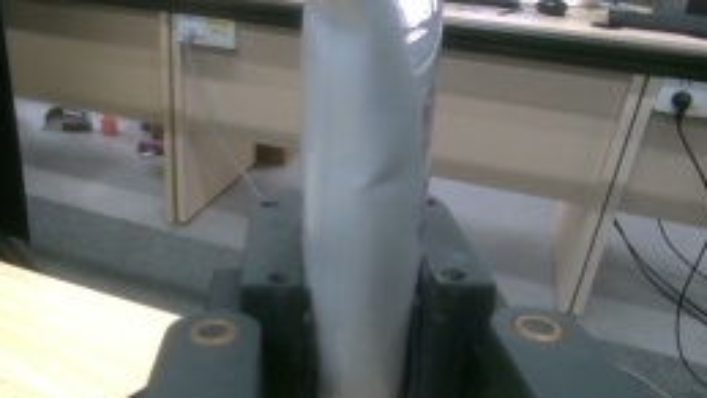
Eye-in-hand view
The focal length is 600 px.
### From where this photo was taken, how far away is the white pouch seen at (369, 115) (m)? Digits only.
0.07

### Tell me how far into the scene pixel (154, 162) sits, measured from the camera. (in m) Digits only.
2.24

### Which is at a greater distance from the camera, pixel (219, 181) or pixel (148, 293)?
pixel (219, 181)

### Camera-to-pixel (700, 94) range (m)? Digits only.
1.35

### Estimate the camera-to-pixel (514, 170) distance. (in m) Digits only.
1.56

